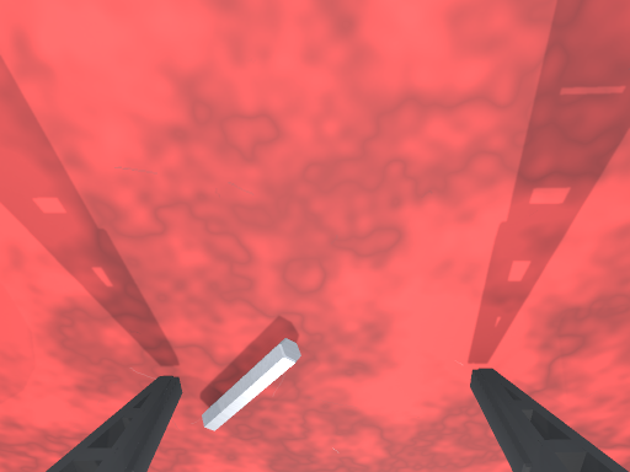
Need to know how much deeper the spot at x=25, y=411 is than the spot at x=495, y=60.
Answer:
Something like 71 millimetres.
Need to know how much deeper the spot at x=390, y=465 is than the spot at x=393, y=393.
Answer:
Something like 30 millimetres.
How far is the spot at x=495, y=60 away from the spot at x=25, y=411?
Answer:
About 191 millimetres, straight-line.
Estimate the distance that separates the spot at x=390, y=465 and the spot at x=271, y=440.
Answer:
Somewhere around 55 millimetres.
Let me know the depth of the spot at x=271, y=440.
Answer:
About 152 millimetres.
